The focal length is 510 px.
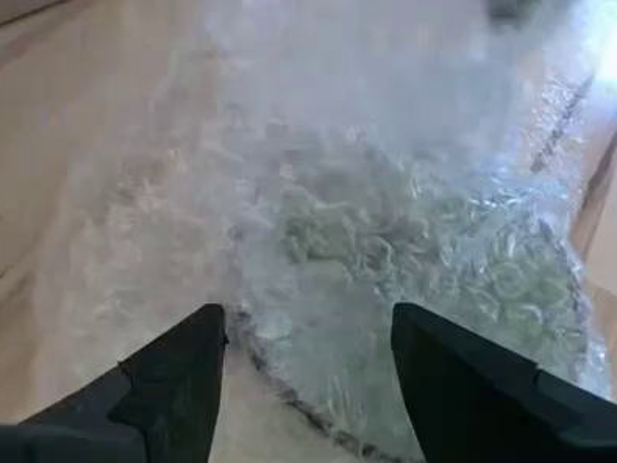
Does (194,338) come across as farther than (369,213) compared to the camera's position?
No

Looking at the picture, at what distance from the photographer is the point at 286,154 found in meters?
0.24

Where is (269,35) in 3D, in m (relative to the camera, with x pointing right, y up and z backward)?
(-0.023, 0.112, -0.289)

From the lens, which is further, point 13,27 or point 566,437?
point 13,27

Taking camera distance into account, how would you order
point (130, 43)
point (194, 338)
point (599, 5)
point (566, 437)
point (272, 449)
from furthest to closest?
1. point (599, 5)
2. point (130, 43)
3. point (272, 449)
4. point (194, 338)
5. point (566, 437)

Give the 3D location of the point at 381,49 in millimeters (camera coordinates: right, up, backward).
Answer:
(43, 109, -311)

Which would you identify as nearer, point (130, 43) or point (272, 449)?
point (272, 449)

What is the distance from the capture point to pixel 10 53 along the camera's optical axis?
239mm

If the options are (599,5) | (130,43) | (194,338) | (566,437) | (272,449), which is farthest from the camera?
(599,5)

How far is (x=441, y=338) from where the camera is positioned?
86 millimetres

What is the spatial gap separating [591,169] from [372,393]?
0.20 m

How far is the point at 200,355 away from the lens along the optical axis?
0.264 ft

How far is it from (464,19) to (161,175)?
9.36 inches

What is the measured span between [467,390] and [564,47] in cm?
35.2

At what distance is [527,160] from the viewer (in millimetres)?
298

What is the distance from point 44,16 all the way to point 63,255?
14.3 centimetres

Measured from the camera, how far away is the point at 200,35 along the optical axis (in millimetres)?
276

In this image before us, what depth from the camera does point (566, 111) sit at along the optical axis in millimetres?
329

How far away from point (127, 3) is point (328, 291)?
0.20 meters

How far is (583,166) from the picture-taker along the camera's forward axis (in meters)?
0.31

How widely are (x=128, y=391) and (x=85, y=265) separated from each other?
15.2 centimetres

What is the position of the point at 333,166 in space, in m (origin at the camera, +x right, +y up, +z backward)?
(0.011, 0.031, -0.243)

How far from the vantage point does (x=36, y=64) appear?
240mm
